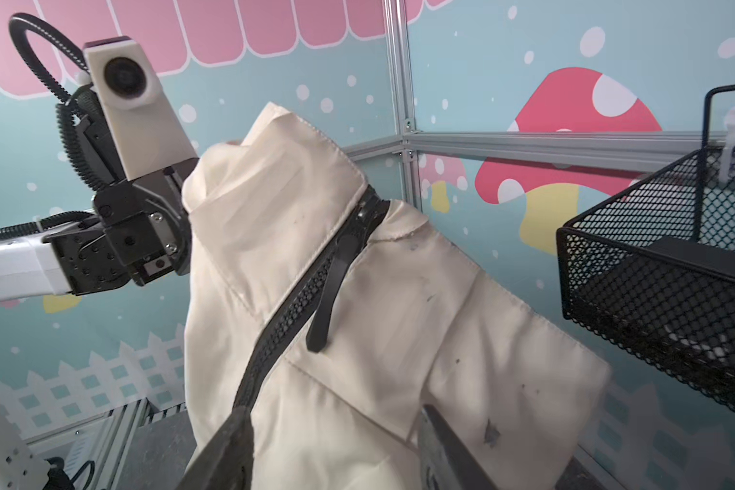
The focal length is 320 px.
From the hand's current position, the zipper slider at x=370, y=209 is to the right.
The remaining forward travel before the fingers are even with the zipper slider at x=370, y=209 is 8.0 centimetres.
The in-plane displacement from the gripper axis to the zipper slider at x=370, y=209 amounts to 1.4 centimetres right and 3.6 centimetres up.
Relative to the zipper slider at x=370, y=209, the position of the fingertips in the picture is lower.
